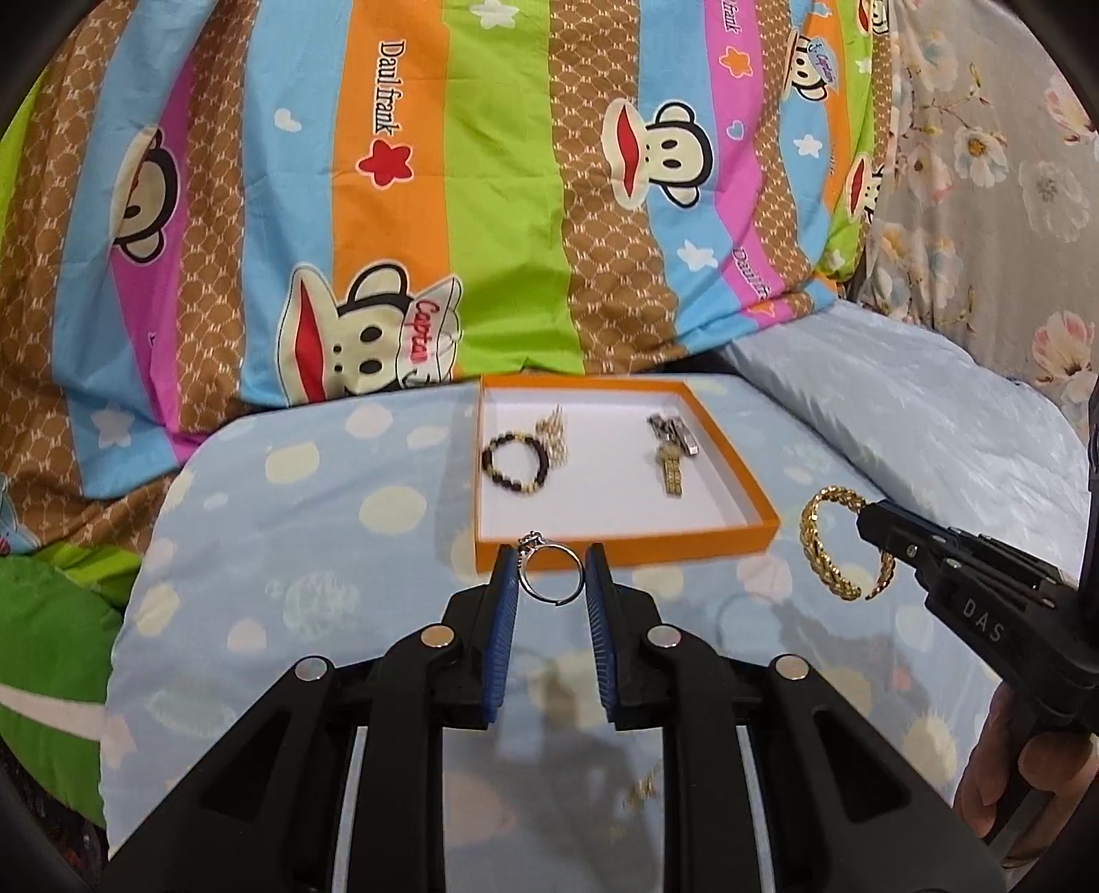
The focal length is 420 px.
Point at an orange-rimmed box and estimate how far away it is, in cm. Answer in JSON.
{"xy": [608, 497], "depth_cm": 31.8}
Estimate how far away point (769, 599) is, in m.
0.242
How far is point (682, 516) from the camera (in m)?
0.304
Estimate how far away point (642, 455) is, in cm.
36.2
